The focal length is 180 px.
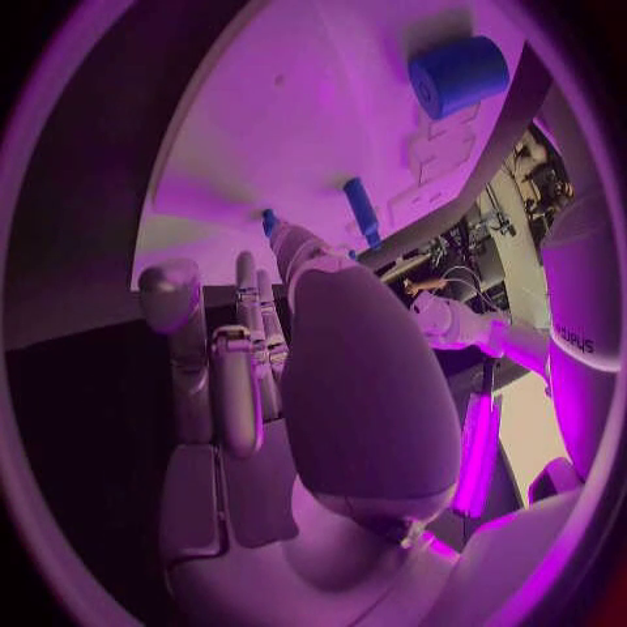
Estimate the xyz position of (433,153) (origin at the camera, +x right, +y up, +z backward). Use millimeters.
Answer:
(109, 113, -108)

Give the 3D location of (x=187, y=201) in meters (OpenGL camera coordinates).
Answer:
(-0.074, 0.054, -0.084)

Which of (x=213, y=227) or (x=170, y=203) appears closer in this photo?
(x=170, y=203)

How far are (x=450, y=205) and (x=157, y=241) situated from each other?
0.508 m

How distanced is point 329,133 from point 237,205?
2.91 inches

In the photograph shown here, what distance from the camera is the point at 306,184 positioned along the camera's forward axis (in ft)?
0.402

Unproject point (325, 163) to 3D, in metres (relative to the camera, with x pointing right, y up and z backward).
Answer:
(0.012, 0.087, -0.111)

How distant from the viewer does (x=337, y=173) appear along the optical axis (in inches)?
4.84

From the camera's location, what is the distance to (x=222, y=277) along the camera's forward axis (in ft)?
0.659

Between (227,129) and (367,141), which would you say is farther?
(367,141)

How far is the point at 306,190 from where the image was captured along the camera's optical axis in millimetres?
128

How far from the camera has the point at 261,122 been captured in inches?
2.61

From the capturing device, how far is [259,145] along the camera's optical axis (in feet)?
0.255

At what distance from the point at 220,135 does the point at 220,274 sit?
0.146 metres

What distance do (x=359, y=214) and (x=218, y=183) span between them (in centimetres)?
10.2

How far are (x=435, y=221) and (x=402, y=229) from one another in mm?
163

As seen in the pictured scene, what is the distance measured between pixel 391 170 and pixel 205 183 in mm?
162

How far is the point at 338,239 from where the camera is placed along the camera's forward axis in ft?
0.825

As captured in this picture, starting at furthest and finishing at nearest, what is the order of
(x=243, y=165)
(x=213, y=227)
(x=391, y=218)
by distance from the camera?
(x=391, y=218)
(x=213, y=227)
(x=243, y=165)

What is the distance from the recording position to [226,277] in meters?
0.205

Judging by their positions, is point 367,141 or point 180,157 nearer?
point 180,157

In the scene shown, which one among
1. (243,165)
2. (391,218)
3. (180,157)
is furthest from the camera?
(391,218)

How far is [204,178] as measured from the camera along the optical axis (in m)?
0.078
